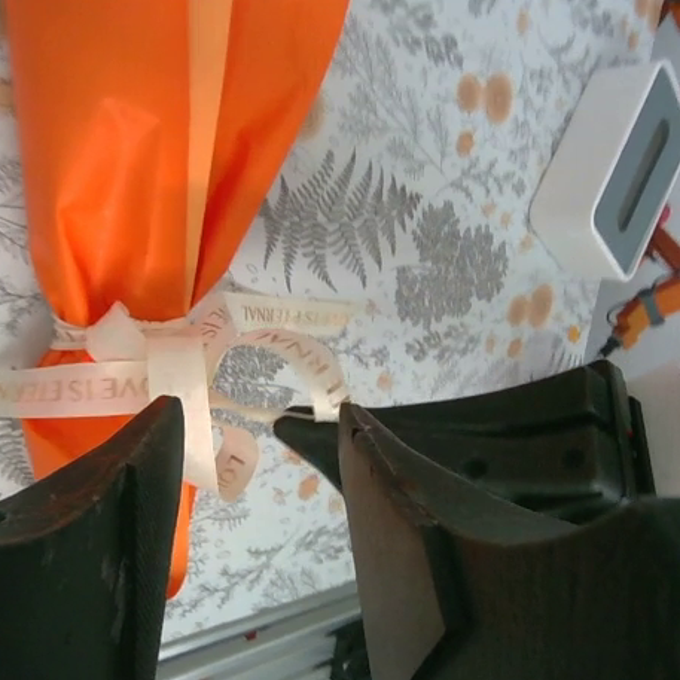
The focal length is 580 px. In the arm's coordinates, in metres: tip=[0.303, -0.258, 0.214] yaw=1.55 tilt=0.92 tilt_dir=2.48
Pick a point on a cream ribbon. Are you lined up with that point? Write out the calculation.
Cream ribbon: at (146, 359)
Spot straight below the gripper: (50, 327)
Error right in the picture ≈ 0.023 m
Error up in the picture ≈ -0.010 m
Picture right, in the arm's axes = (cos(yaw), sin(yaw)) = (cos(1.55), sin(1.55)) = (0.021, 1.000)
Picture up, in the arm's axes = (-sin(yaw), cos(yaw)) = (-1.000, 0.021)
Move = error right · picture right + error up · picture up = 0.023 · (0.021, 1.000) + (-0.010) · (-1.000, 0.021) = (0.010, 0.023) m
New position = tip + move = (0.303, -0.258) + (0.010, 0.023) = (0.313, -0.235) m
Distance to move = √(0.010² + 0.023²) = 0.025 m
Lined up (within 0.02 m)? 0.025 ≥ 0.02, so no
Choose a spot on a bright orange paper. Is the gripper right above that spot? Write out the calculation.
Bright orange paper: at (156, 149)
Spot straight below the gripper: (50, 327)
Error right in the picture ≈ 0.039 m
Error up in the picture ≈ 0.081 m
Picture right, in the arm's axes = (cos(yaw), sin(yaw)) = (cos(1.55), sin(1.55)) = (0.021, 1.000)
Picture up, in the arm's axes = (-sin(yaw), cos(yaw)) = (-1.000, 0.021)
Move = error right · picture right + error up · picture up = 0.039 · (0.021, 1.000) + 0.081 · (-1.000, 0.021) = (-0.080, 0.041) m
New position = tip + move = (0.303, -0.258) + (-0.080, 0.041) = (0.223, -0.217) m
Distance to move = √((-0.080)² + 0.041²) = 0.090 m
Lined up (within 0.02 m)? 0.090 ≥ 0.02, so no
